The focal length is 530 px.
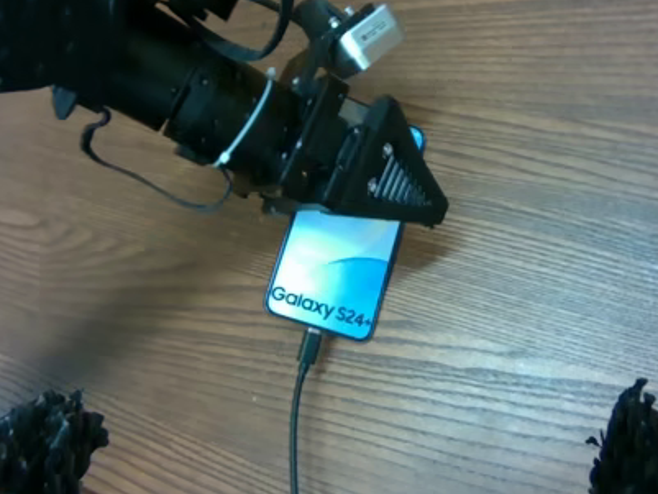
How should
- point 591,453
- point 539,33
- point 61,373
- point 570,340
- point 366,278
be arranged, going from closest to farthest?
point 591,453 → point 570,340 → point 366,278 → point 539,33 → point 61,373

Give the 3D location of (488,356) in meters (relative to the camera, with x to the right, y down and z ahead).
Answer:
(0.100, 0.069, 0.331)

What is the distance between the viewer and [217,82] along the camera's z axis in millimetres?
262

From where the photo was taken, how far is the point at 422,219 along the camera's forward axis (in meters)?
0.305

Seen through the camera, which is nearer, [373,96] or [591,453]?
[591,453]

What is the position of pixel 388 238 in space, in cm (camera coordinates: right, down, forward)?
(4.0, -0.6, 35.6)

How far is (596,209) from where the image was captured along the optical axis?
333mm

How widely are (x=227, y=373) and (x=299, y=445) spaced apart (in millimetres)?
75

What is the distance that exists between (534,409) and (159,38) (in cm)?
28.7

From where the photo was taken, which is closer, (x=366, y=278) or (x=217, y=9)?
(x=217, y=9)

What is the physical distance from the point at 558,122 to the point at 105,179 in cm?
38.6

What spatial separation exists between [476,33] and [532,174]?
127mm

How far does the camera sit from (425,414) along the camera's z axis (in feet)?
1.099

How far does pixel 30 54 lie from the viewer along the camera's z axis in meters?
0.197

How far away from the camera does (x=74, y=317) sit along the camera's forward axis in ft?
1.499

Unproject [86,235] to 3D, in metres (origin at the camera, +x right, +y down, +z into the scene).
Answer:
(-0.214, -0.010, 0.479)

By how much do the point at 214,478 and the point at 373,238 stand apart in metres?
0.197

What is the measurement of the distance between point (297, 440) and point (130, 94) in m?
0.239

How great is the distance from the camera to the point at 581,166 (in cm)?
34.4

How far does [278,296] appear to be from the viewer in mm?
358

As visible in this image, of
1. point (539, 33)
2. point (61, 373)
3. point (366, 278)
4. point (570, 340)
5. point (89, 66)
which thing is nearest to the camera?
point (89, 66)

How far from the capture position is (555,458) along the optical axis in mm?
303

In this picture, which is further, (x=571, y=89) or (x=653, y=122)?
(x=571, y=89)
